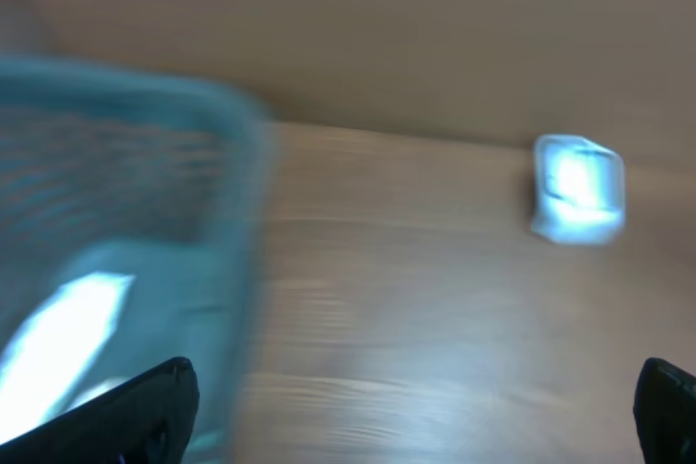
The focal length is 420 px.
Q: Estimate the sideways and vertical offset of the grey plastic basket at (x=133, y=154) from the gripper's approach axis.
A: Go 24.2 centimeters to the left and 2.6 centimeters down.
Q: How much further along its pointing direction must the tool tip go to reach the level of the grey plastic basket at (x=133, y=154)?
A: Looks like 28.7 centimeters.
